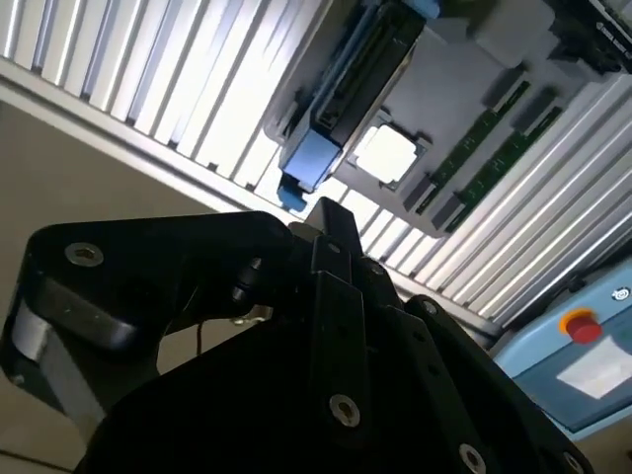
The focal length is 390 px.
From the lens, the disk at pixel (x=351, y=85) is about 19cm away.
Relative to the camera, the spot at (x=361, y=351) sits at a depth of 8cm.
Taking depth into account, the spot at (x=557, y=405) and the disk at pixel (x=351, y=85) are 51cm apart.
The estimated depth of the spot at (x=194, y=311) from the camera is 10cm.
In camera coordinates, the spot at (x=557, y=405) has a depth of 49cm.
The spot at (x=501, y=193) appears at a camera distance of 38cm.
